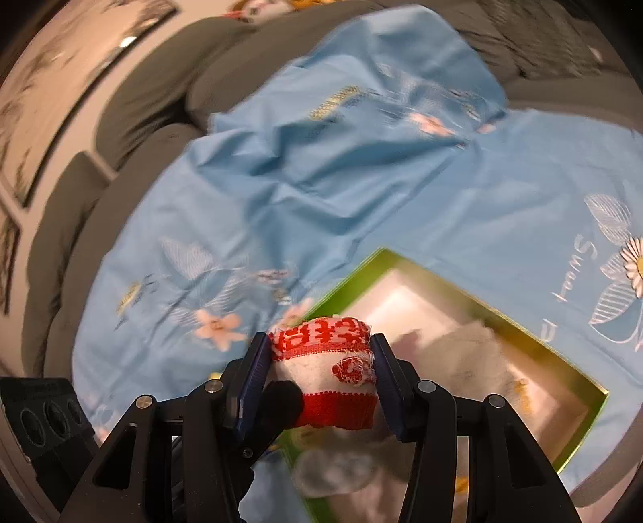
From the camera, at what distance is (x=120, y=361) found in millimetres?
386

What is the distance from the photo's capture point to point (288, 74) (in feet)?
1.366

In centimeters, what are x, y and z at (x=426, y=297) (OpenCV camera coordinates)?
(12.1, 2.6, 26.1)

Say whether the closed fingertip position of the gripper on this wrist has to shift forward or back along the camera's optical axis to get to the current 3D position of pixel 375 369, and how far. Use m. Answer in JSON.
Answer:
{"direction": "back", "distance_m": 0.025}

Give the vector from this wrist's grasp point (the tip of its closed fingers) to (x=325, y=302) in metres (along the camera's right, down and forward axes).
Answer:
(0.006, -0.007, 0.141)

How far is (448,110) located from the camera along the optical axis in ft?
1.223

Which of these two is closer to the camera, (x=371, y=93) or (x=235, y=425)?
(x=235, y=425)

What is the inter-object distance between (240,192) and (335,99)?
21.3cm

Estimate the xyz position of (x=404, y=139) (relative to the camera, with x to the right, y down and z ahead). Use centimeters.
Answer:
(14.6, -23.2, 36.2)

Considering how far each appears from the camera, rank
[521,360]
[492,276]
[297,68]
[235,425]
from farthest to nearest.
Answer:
[297,68]
[492,276]
[521,360]
[235,425]

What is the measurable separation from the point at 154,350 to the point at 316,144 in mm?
473

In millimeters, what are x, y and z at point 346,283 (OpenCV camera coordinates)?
(29, 9, 270)

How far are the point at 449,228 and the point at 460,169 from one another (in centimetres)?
15.0

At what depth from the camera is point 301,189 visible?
408 millimetres

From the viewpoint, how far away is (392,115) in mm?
359

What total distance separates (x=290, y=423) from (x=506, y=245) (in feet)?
0.917

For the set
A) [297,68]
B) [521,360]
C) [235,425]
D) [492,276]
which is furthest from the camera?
[297,68]

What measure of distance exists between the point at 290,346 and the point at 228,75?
24.26 inches

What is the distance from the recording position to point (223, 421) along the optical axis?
65mm

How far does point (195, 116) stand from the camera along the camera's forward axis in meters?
0.439

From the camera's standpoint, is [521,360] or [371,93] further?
[371,93]

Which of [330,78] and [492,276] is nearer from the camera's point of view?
[492,276]

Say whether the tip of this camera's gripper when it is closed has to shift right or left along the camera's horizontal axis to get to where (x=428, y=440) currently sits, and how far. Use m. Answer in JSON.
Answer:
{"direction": "right", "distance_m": 0.029}

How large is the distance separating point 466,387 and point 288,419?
12.9cm

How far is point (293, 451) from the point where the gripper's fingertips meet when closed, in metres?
0.120

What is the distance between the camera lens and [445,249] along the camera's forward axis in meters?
0.288

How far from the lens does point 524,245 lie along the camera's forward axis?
0.206 meters
